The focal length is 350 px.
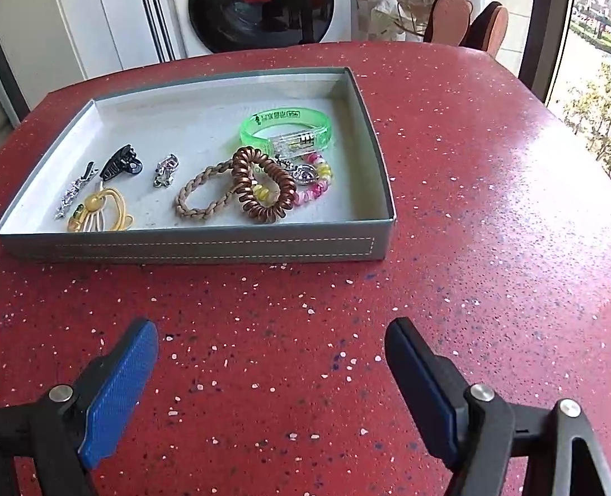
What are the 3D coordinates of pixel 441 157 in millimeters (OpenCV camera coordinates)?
(116, -75, 269)

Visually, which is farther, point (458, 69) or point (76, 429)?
point (458, 69)

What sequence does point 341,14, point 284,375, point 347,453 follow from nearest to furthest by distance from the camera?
point 347,453, point 284,375, point 341,14

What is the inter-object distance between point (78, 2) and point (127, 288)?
3.449 ft

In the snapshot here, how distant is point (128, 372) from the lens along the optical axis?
84 millimetres

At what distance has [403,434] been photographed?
0.476 feet

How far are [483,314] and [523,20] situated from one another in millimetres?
1537

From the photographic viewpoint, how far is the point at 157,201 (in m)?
0.240

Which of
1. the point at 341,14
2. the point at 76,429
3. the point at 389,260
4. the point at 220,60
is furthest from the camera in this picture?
the point at 341,14

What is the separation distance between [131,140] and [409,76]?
1.064 feet

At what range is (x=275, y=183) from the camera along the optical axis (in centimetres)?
24.1

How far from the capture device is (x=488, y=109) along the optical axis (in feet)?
1.057

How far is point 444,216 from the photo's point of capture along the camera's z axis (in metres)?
0.229

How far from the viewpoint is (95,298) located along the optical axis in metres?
0.193

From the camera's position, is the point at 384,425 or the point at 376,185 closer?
the point at 384,425

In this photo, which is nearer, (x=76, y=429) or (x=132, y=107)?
(x=76, y=429)

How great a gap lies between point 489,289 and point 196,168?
0.232 m

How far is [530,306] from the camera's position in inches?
7.15

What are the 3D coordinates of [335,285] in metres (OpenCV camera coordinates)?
(0.017, 0.022, 0.199)

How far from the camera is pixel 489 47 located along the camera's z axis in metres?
0.690

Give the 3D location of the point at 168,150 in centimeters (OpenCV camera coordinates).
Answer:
(-12.1, -8.7, 28.0)

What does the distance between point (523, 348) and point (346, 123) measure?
0.231 m

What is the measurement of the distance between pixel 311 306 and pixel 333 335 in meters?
0.021
